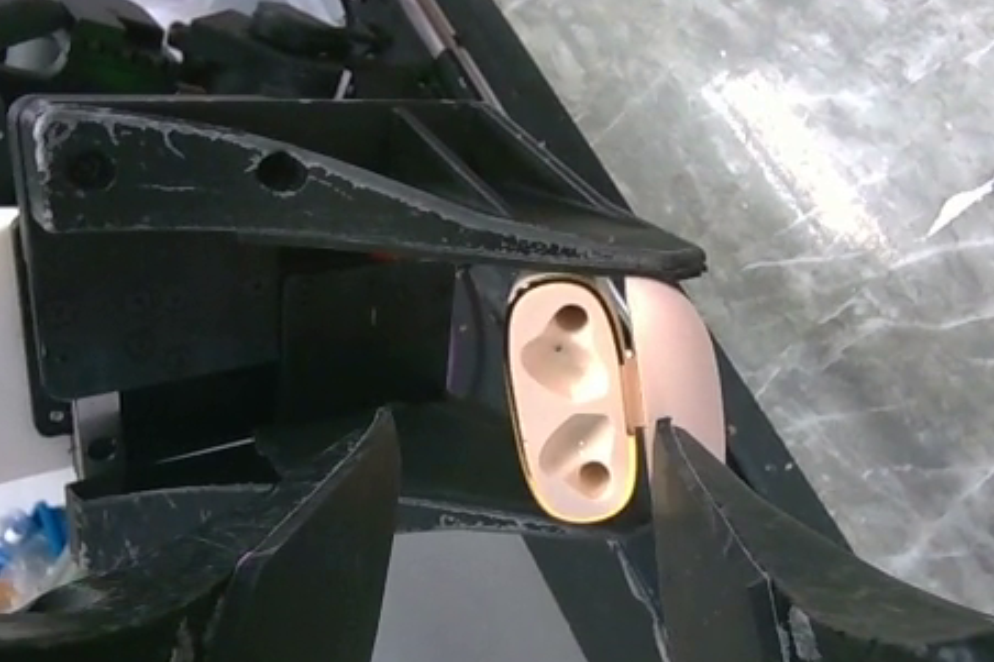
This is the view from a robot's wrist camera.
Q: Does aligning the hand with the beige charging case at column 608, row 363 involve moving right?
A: Yes
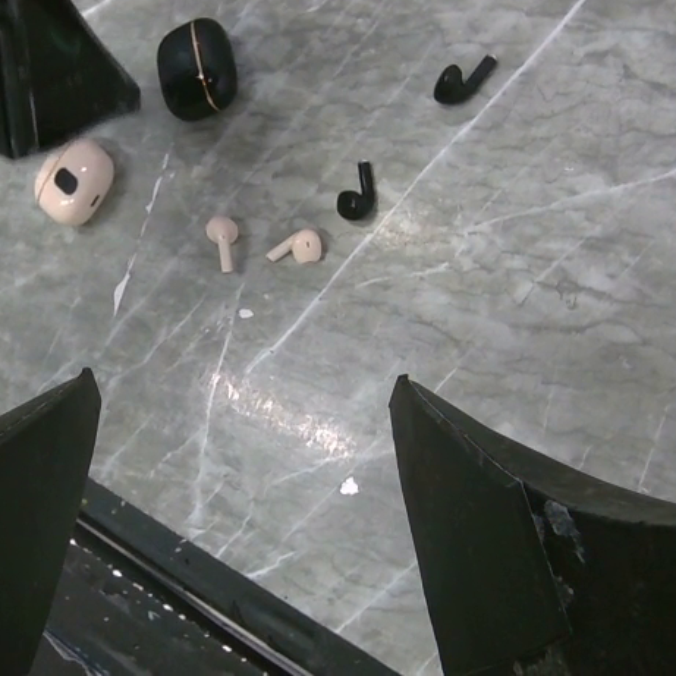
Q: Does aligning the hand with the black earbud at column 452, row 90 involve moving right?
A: Yes
